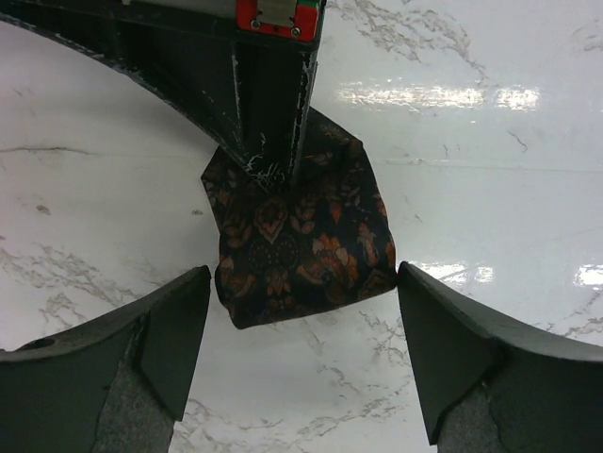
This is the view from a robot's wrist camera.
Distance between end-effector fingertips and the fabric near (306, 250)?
Approx. 0.9 inches
